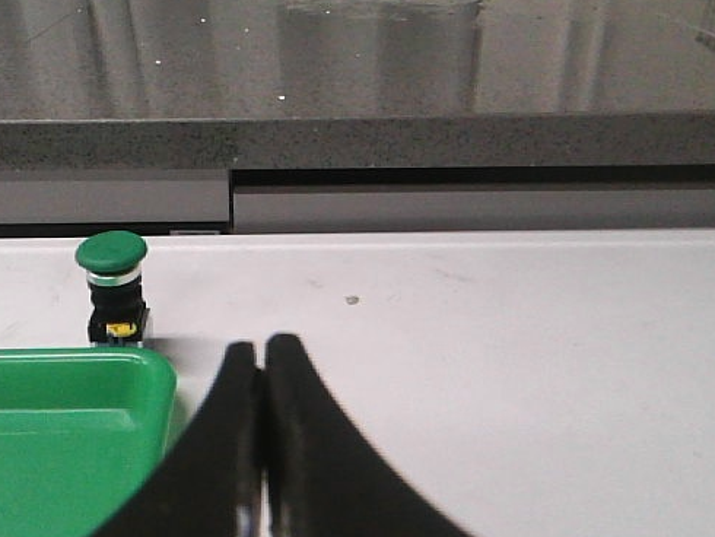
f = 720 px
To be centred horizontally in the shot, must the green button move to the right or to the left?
Right.
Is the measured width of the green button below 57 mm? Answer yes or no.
Yes.
